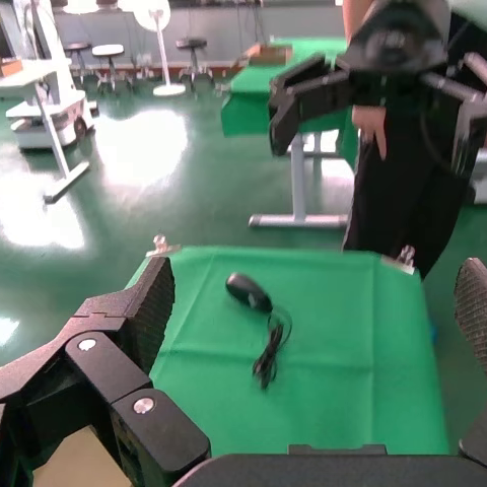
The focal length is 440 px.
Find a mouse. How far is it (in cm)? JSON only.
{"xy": [240, 284], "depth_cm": 80.1}
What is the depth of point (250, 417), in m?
0.63
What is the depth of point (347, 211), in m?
2.44
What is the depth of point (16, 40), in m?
2.96
